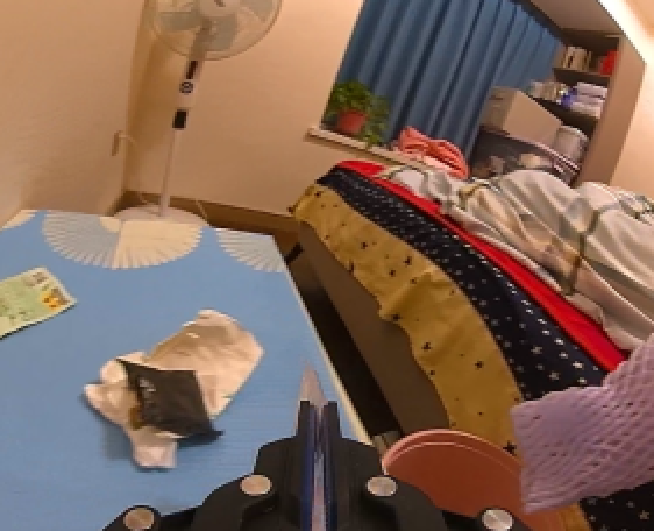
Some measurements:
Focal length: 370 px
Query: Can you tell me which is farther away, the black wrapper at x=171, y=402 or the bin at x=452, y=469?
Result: Between the black wrapper at x=171, y=402 and the bin at x=452, y=469, the more distant from the lens is the bin.
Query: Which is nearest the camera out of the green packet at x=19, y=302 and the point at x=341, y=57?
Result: In the comparison between the green packet at x=19, y=302 and the point at x=341, y=57, the closer to the camera is the green packet at x=19, y=302.
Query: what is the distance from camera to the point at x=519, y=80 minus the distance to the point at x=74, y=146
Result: How much farther the point at x=519, y=80 is than the point at x=74, y=146 from the camera: 169.2 cm.
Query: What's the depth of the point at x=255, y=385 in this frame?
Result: From the viewpoint of this photo, the point at x=255, y=385 is 32.0 cm away.
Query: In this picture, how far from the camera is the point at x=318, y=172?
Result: In this image, the depth of the point at x=318, y=172 is roughly 169.7 cm.
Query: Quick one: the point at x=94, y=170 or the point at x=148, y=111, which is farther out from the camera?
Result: Of the point at x=148, y=111 and the point at x=94, y=170, the one farther from the camera is the point at x=148, y=111.
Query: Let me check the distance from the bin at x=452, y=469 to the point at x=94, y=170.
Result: The actual distance between the bin at x=452, y=469 and the point at x=94, y=170 is close to 113.6 cm.
